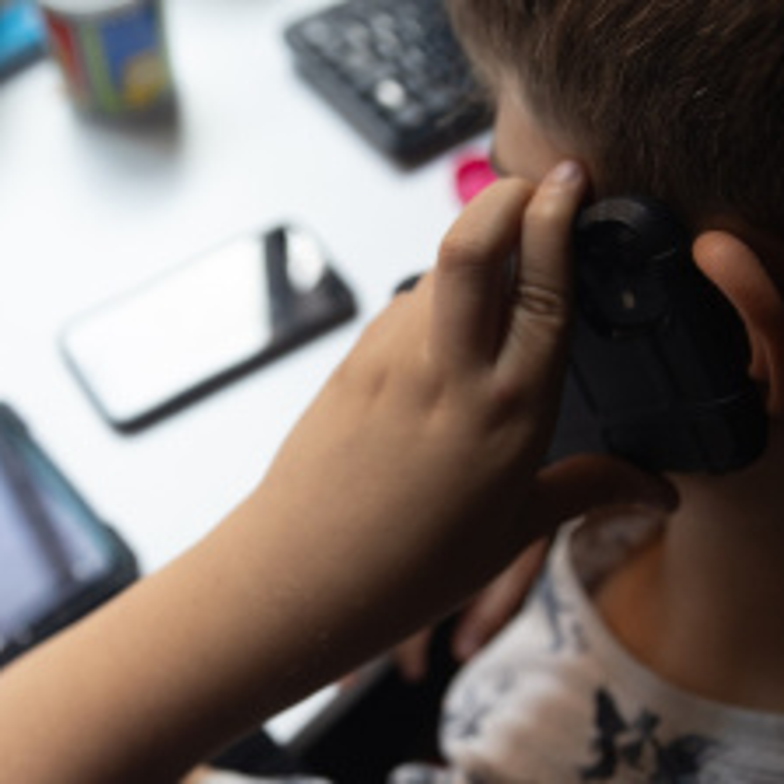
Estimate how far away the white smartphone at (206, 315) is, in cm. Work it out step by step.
Opposite edges: (79, 386), (330, 261)
Physical size parallel to the image plane ≈ 17.4 cm
Apparent size = √((330 - 79)² + (386 - 261)²) = 280 px
Focal length ≈ 1190 px
Depth = focal length × physical size / apparent size = 1190 × 17.4 / 280 = 74.0 cm
